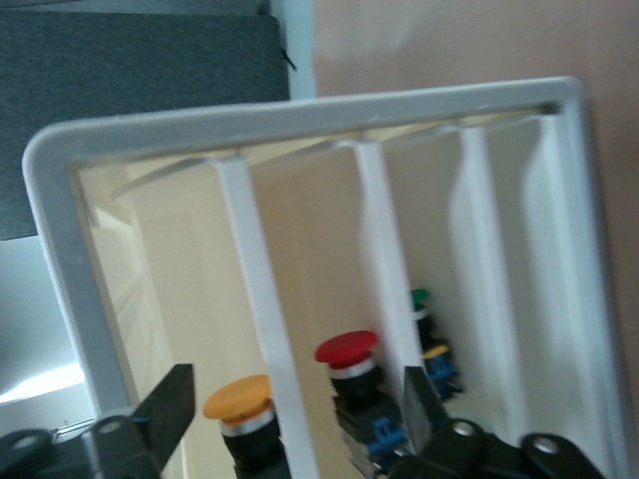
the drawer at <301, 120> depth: 167 mm
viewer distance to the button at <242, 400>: 196 mm
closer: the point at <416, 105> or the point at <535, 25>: The point at <416, 105>
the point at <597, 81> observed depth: 229 mm
